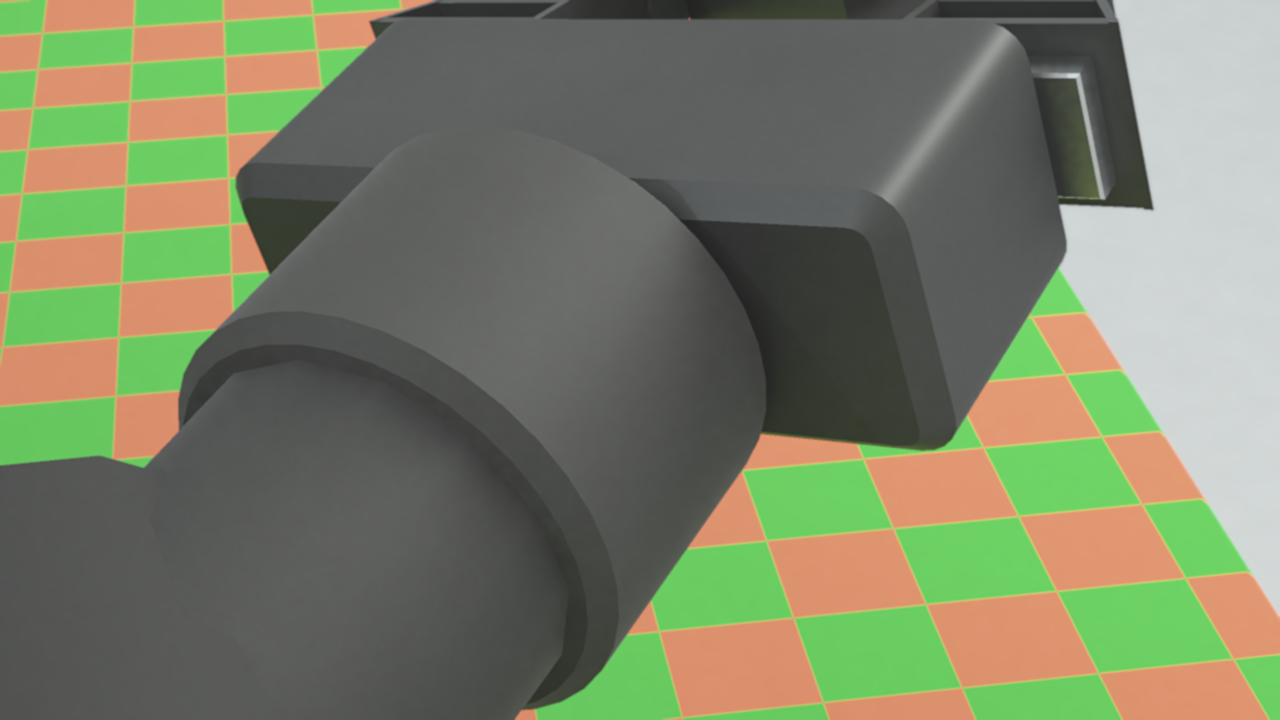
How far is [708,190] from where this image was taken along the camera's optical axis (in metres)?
0.341

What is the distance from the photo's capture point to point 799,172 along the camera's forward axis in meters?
0.336

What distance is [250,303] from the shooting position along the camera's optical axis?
32.8cm

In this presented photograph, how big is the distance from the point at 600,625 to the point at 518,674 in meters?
0.015

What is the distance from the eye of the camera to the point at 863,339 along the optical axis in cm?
34.0

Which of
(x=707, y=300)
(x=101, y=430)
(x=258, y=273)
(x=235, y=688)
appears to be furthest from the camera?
(x=258, y=273)

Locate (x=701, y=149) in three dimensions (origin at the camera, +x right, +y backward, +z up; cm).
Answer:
(0.9, -34.9, 3.0)

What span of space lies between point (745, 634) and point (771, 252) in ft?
0.768

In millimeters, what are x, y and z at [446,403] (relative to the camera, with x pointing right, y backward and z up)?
(-24, -309, -5)

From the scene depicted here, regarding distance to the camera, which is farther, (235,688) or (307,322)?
(307,322)

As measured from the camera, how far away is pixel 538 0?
0.425 meters

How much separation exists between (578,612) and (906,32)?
0.101 meters

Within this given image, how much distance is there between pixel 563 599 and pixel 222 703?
60 mm

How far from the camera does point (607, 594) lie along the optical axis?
321mm

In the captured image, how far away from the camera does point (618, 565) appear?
32.0 cm

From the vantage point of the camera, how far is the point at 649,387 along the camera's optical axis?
32.6cm

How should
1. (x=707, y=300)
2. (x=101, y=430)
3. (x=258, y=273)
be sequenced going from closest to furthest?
(x=707, y=300) < (x=101, y=430) < (x=258, y=273)

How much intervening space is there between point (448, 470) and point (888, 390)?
0.069 metres

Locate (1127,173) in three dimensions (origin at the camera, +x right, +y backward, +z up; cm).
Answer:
(7.4, -37.5, 2.8)

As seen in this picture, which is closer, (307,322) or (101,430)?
(307,322)

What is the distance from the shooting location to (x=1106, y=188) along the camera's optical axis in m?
0.373

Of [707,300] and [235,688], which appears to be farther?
[707,300]

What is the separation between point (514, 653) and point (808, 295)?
66 mm
